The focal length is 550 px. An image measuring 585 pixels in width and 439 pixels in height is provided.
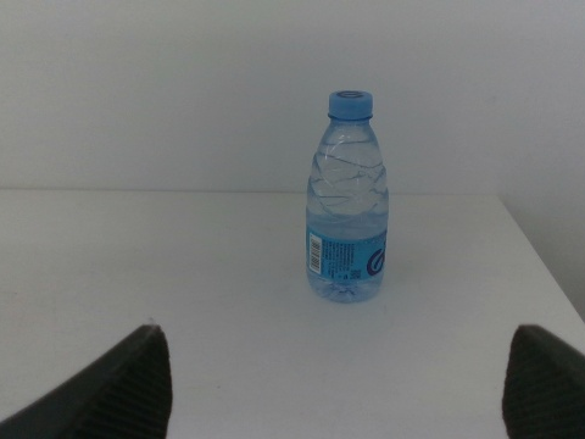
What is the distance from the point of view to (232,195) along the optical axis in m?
0.640

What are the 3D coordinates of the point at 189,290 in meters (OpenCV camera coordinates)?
(-0.085, 0.059, 0.461)

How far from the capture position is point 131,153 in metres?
0.641

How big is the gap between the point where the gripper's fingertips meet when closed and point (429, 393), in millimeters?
268

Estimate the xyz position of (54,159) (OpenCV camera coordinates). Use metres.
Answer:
(-0.274, -0.070, 0.648)

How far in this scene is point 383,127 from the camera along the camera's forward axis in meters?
0.615

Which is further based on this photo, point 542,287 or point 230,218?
point 230,218

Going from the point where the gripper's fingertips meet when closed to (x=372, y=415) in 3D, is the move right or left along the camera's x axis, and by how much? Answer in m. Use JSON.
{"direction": "right", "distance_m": 0.039}

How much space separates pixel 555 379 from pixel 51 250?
1.631 ft

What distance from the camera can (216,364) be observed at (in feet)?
1.252

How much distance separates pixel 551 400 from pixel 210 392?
0.952 ft

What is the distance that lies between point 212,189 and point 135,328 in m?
0.268

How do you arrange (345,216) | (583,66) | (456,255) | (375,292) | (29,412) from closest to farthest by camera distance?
(29,412) → (345,216) → (375,292) → (456,255) → (583,66)

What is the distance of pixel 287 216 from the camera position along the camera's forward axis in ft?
1.937

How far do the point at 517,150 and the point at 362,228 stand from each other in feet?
0.981

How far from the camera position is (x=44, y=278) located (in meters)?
0.470

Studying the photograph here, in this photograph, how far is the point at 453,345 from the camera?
1.325 ft

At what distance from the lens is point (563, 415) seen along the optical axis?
0.093 meters

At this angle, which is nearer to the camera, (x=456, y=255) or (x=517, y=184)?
(x=456, y=255)

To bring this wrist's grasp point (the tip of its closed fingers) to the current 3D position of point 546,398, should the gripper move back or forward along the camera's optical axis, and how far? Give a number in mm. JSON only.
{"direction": "back", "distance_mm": 19}

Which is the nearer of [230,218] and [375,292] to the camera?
[375,292]

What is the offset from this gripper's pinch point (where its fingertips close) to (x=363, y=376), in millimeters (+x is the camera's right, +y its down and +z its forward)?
(38, 75, 256)

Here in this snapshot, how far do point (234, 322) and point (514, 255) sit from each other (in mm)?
280

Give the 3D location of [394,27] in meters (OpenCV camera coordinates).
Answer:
(0.105, -0.197, 0.565)

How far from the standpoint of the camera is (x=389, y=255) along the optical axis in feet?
1.699

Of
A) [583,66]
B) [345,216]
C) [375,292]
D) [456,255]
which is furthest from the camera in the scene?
[583,66]

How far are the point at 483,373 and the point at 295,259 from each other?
19.6 cm
